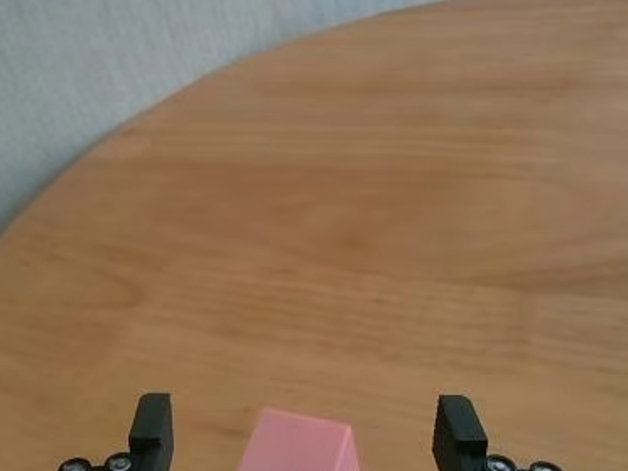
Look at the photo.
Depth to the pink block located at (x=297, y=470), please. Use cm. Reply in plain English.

I'd estimate 19.7 cm.

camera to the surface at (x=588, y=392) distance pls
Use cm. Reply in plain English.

Depth: 23.9 cm.

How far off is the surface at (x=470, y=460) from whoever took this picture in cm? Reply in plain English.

Approximately 15.1 cm.

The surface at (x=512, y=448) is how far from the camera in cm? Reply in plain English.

The depth is 22.6 cm.

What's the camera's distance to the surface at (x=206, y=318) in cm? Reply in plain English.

About 29.3 cm.

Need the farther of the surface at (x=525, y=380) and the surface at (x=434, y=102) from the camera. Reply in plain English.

I'd go with the surface at (x=434, y=102).

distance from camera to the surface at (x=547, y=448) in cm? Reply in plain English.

Close to 22.5 cm.

